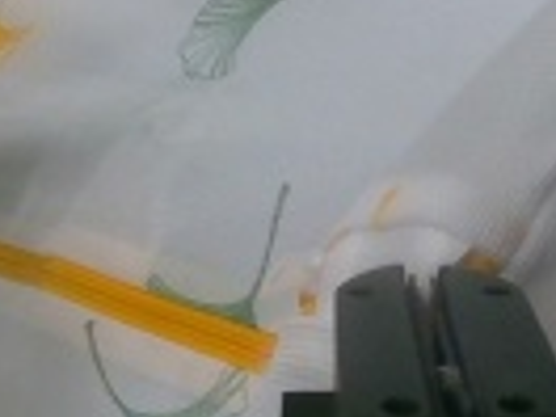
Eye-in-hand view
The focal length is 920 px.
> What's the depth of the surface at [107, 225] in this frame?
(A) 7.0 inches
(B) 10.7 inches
B
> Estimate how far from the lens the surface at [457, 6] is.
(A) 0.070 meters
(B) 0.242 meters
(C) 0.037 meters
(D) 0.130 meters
B
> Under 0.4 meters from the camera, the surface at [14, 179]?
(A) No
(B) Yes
B
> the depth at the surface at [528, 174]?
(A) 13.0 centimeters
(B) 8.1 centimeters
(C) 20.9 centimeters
A
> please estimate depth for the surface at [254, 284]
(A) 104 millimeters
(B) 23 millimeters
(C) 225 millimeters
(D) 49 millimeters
C
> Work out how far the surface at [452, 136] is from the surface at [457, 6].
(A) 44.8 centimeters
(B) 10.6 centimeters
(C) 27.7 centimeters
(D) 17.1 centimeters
B
